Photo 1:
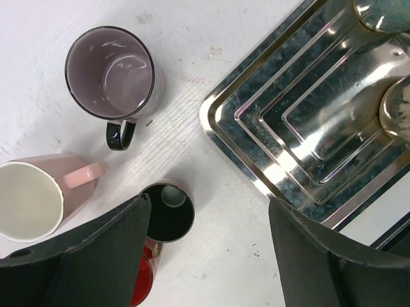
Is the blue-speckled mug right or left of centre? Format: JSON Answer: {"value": "right"}
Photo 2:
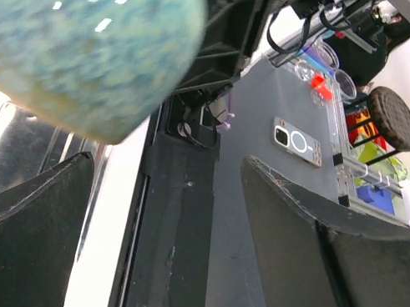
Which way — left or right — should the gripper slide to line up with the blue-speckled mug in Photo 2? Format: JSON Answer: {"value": "left"}
